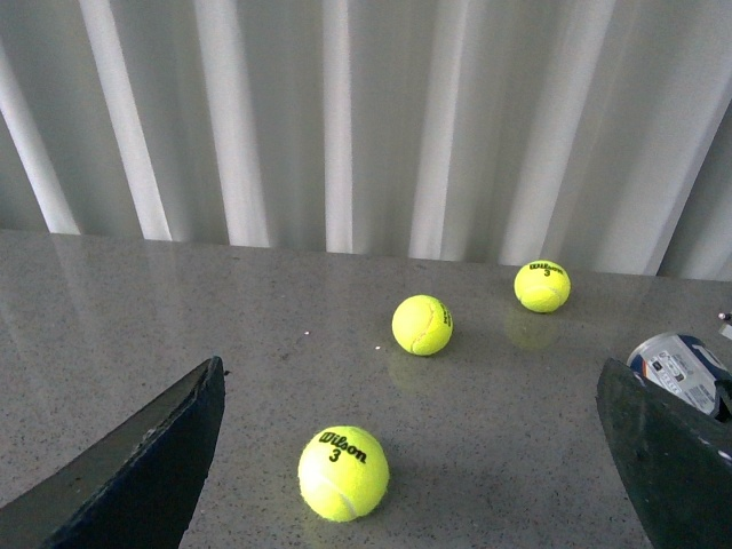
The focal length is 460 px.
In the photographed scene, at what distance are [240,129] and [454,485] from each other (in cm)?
50.6

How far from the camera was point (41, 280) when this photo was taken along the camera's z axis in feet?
2.006

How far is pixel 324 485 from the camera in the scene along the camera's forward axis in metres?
0.322

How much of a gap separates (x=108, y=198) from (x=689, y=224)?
0.898 meters

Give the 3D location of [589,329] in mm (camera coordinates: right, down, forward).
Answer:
(286, 62, 579)

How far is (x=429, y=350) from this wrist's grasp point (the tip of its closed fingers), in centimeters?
40.5

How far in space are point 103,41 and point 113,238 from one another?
291 mm

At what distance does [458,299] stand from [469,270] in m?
0.088

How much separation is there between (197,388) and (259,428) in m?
0.358

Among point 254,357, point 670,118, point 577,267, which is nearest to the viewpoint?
point 254,357

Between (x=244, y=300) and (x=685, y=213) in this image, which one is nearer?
(x=244, y=300)

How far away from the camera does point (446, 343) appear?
21.17 inches

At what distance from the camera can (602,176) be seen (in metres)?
0.639

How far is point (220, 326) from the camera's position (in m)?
0.545

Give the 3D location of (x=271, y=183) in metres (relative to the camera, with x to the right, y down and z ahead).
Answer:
(-0.138, -0.143, 0.670)

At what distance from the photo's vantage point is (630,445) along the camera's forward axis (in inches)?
3.47

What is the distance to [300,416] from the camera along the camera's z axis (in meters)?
0.433

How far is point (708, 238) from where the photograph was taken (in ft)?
2.227

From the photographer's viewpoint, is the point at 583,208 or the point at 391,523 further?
the point at 583,208

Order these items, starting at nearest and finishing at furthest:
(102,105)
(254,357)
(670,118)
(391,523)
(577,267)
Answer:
(391,523)
(254,357)
(670,118)
(102,105)
(577,267)

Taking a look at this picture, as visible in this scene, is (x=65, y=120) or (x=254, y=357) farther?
(x=65, y=120)

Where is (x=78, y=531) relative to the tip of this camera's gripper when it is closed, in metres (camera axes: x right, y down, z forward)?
(-0.045, 0.010, -0.045)

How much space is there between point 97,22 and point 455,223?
1.730ft

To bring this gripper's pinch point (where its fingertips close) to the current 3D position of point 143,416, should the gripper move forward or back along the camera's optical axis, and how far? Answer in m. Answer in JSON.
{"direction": "back", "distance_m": 0.024}

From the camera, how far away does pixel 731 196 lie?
638mm

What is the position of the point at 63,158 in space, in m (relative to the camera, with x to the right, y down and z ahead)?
(-0.450, -0.183, 0.674)

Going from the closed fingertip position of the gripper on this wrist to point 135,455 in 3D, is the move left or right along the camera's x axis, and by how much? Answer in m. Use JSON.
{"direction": "left", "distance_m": 0.044}
